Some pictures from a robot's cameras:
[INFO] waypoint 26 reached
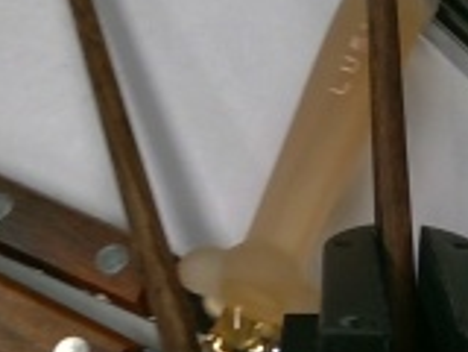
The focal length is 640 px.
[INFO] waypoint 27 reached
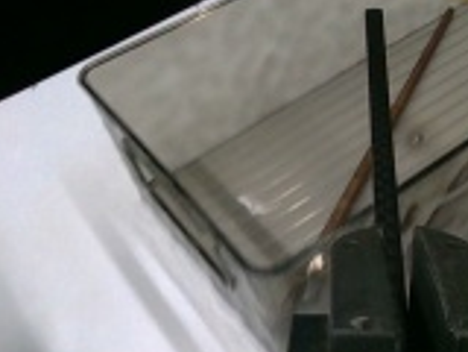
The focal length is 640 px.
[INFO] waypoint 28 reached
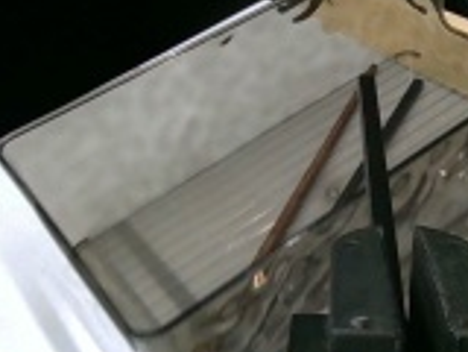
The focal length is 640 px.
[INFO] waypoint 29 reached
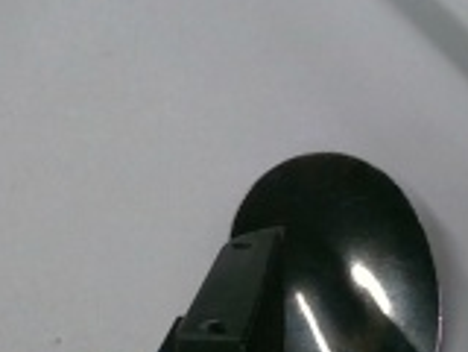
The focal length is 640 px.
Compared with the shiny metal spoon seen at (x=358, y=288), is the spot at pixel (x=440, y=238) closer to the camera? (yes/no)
no
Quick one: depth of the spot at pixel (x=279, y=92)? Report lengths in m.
0.149 m
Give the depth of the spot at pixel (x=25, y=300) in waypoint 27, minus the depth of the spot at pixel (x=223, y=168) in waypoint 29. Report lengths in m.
0.173 m
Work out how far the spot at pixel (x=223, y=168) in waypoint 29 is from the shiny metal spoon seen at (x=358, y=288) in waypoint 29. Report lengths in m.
0.055 m
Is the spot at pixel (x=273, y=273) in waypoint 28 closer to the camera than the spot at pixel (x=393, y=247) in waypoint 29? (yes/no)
no
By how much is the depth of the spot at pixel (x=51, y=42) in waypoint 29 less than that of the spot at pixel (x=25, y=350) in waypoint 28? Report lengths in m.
0.142 m
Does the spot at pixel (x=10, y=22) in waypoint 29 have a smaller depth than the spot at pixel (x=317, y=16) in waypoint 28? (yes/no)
yes
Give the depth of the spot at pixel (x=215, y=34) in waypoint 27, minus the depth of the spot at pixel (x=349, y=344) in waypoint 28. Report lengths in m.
0.252 m
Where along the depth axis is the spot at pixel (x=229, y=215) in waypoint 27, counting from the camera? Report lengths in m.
0.321 m
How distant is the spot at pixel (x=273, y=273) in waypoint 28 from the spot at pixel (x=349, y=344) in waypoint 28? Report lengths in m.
0.153 m
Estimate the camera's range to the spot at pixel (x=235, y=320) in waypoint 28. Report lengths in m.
0.224 m
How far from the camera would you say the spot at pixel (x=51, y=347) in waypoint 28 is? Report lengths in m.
0.317 m
